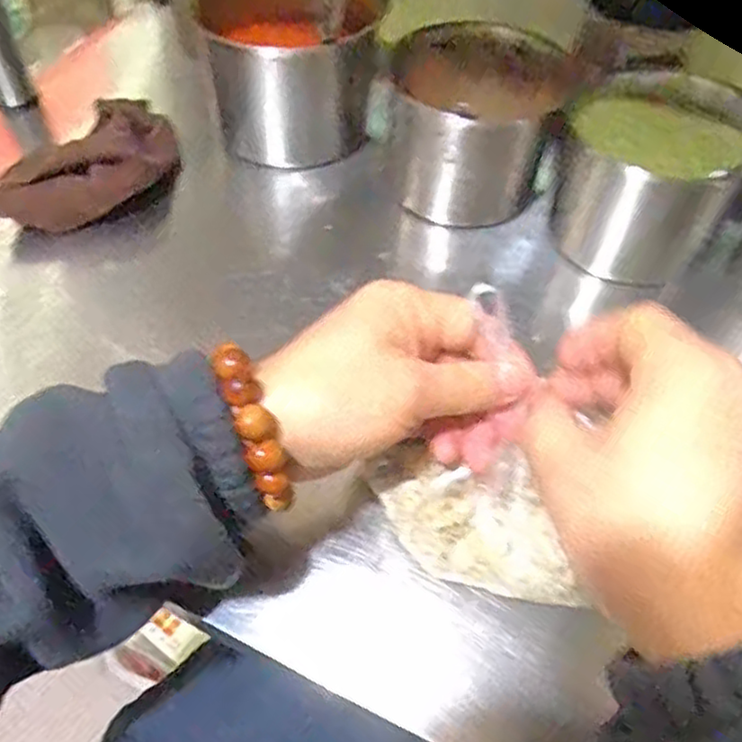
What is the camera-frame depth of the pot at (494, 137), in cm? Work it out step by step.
Edges: (479, 20), (479, 228)
Real size across the view ≈ 16.3 cm
Size in pixels = 228 - 20 = 208 px
Focal length ≈ 710 px
Depth = focal length · real size / size in pixels = 710 · 16.3 / 208 = 55.6 cm
